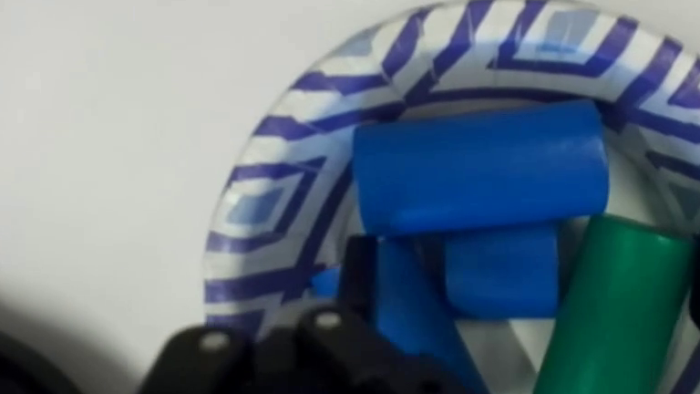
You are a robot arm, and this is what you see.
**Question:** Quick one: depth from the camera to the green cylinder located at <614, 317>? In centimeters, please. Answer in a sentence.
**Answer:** From where the picture was taken, the green cylinder located at <614, 317> is about 15.5 cm away.

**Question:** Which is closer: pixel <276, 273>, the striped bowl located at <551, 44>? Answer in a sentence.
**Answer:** Pixel <276, 273> and the striped bowl located at <551, 44> differ in depth, and the closer of them is the striped bowl located at <551, 44>.

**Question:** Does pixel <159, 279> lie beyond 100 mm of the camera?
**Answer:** Yep

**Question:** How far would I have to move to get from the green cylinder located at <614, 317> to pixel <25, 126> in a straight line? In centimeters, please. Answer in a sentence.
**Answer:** The green cylinder located at <614, 317> and pixel <25, 126> sit about 18.5 cm from each other.

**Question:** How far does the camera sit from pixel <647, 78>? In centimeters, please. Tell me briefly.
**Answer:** The camera sees pixel <647, 78> at a depth of 14.0 cm.

